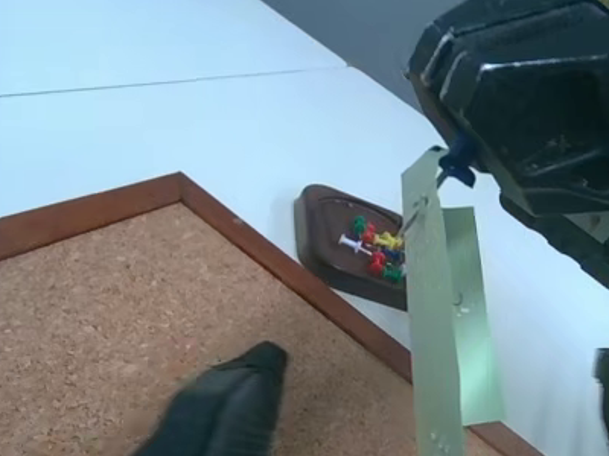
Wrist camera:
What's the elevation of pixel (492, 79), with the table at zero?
0.164 m
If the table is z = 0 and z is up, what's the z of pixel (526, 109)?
0.162 m
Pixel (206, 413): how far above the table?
0.121 m
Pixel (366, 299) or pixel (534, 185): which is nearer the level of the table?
Pixel (366, 299)
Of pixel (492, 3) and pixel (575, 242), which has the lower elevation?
Pixel (575, 242)
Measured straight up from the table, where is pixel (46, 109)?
0.000 m
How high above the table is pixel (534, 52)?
0.170 m
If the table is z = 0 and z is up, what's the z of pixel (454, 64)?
0.162 m
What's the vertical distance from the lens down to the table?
0.181 m
